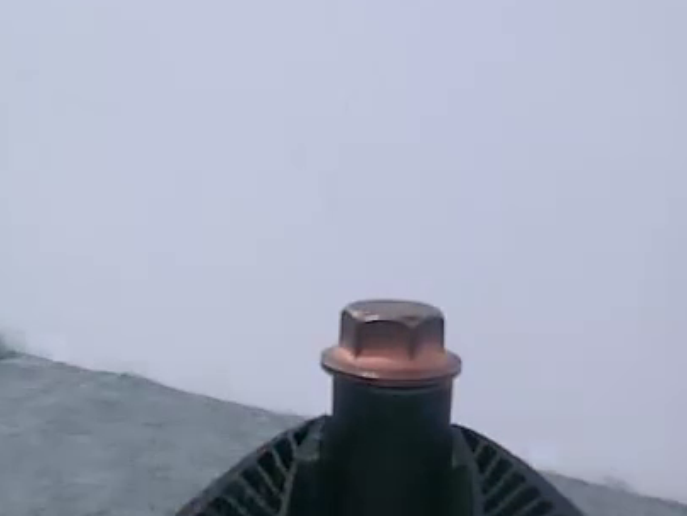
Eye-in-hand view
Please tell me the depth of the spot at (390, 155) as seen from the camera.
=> I'd say 41.3 centimeters.
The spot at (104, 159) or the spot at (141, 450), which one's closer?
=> Looks like the spot at (141, 450).
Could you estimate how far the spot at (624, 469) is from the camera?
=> About 39.0 centimeters.
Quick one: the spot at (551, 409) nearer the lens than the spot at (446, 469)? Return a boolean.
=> False
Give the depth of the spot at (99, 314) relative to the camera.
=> It's about 49.9 centimeters away.
